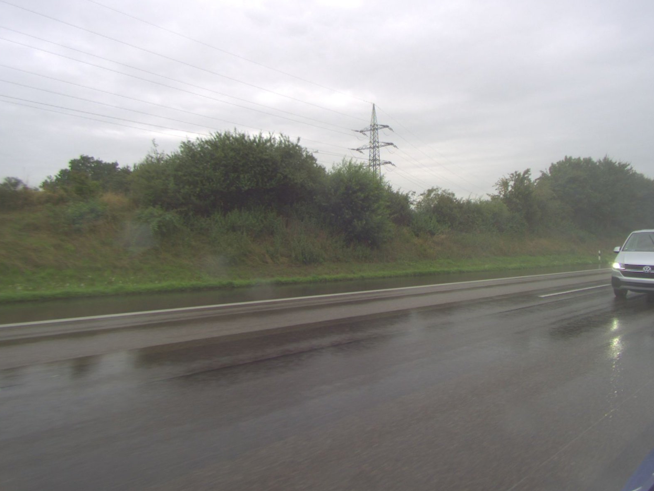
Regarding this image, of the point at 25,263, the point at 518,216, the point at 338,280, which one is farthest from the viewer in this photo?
the point at 518,216

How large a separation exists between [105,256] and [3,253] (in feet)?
9.35

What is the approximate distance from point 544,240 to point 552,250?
237cm

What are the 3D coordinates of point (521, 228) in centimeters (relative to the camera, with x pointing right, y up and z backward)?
(1818, 149, -3772)

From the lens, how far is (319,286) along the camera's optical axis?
2009cm

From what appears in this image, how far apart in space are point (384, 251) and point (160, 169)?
12.5 meters

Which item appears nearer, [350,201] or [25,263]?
[25,263]

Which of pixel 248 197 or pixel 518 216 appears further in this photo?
pixel 518 216

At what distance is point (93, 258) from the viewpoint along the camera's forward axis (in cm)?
1480

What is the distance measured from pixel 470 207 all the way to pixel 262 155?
2067cm

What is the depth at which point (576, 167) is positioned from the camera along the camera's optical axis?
51121 millimetres

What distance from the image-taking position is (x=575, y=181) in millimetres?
49618

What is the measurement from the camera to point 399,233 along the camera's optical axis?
1045 inches

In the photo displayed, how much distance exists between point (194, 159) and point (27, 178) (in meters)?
6.87

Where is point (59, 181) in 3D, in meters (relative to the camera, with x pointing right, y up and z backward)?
(-11.03, 2.57, -17.32)

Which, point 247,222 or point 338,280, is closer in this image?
point 338,280

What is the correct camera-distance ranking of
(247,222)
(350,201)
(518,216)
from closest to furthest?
(247,222) < (350,201) < (518,216)

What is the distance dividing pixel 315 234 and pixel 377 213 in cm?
383

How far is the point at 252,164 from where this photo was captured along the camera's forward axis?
71.0 ft

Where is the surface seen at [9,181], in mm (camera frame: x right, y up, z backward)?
(-12451, 2402, -16483)

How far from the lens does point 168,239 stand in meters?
17.7

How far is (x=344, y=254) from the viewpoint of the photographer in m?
21.4

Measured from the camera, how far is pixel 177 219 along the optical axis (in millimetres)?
18958
